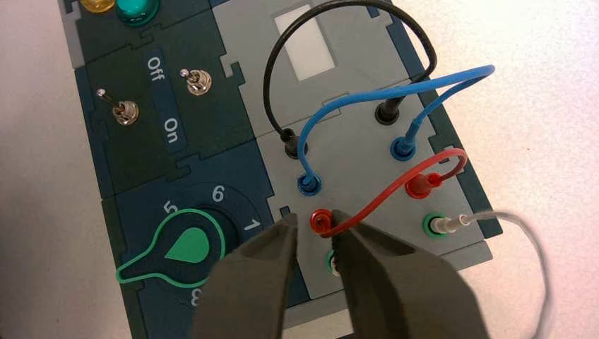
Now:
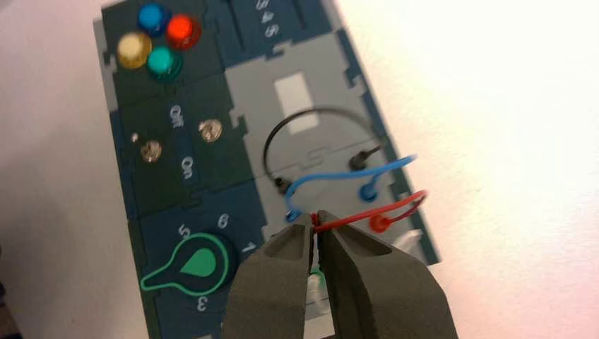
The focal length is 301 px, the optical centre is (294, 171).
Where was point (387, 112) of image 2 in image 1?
hidden
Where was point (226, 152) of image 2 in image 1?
[218, 108]
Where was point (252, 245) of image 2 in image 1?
[256, 222]
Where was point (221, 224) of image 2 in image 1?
[216, 198]
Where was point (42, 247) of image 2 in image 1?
[19, 239]
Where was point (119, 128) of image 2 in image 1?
[87, 87]
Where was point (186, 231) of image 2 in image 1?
[173, 208]
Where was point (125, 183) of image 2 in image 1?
[96, 154]
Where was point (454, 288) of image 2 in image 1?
[505, 267]
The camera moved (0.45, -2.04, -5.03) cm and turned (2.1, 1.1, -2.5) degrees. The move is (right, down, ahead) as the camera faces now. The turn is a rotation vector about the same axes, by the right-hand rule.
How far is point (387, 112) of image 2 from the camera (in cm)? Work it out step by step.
In image 1: hidden, so can't triangulate
Depth by eye ≈ 32.2 cm
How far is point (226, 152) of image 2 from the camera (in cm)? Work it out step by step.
In image 1: (218, 108)
Lens distortion: small
Corrected for the turn = (218, 108) rotated by (-2.1, -1.1, 2.5) degrees = (215, 116)
Shift in y = 116 - 152 = -36 px
Pixels from centre = 116 - 171 = -55 px
Depth = (focal length × move down - pixels from centre × move ahead) / shift = (301 × (-2.04) - (-55) × (-5.03)) / (-36) = (-614.04 - 276.65) / (-36) = -890.69 / (-36) = 24.7 cm
